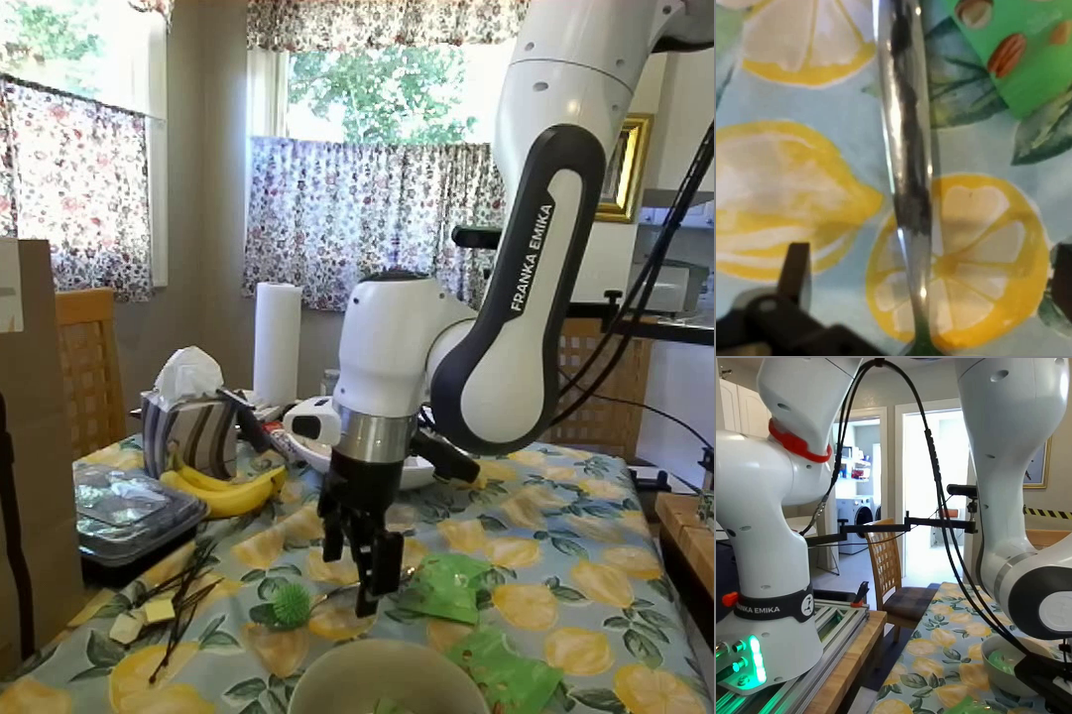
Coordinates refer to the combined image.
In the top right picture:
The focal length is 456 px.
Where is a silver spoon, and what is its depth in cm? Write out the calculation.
Location: (909, 117)
Endpoints: (889, 172), (932, 168)
Size in the image = √((932 - 889)² + (172 - 168)²) = 43 px
Actual size ≈ 1.6 cm
Depth = focal length × actual size / size in the image = 456 × 1.6 / 43 = 17.0 cm
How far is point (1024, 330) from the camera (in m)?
0.194
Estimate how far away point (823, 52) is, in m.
0.156
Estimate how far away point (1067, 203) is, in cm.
17.1
